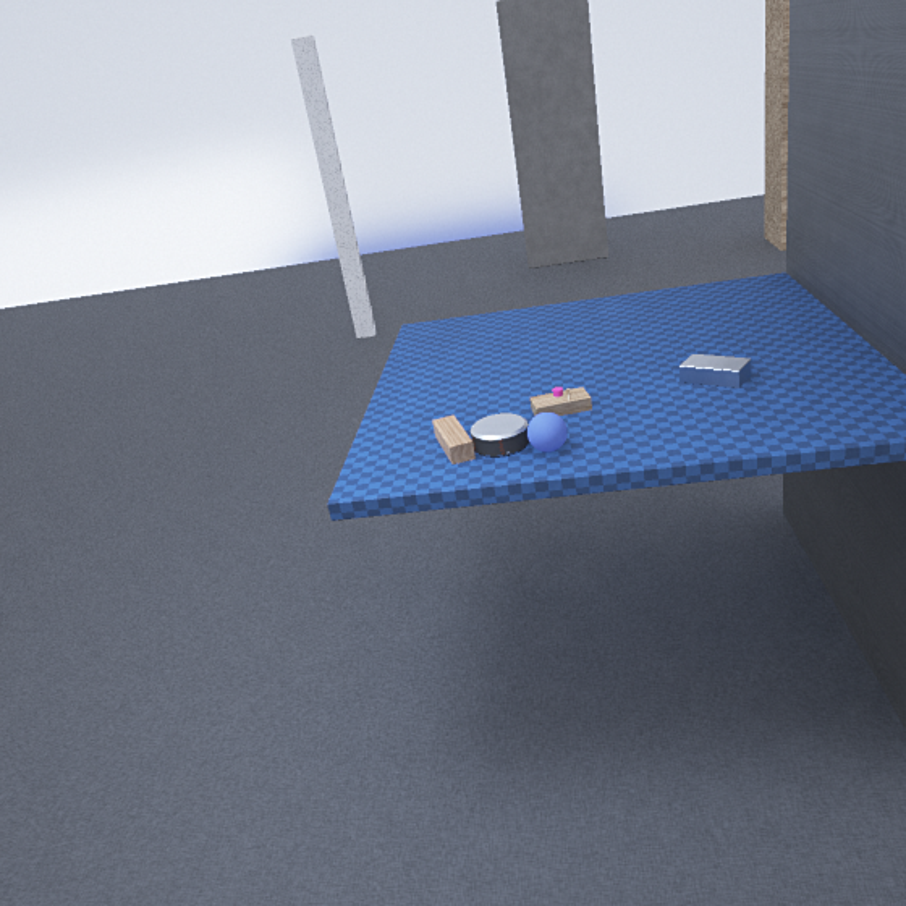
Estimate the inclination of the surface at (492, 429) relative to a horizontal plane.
2°

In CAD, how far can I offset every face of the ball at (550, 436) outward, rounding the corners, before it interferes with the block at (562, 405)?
3.2 in

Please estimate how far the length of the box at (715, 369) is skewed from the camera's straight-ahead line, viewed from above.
48°

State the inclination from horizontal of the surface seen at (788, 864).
0°

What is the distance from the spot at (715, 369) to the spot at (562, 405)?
9.6 in

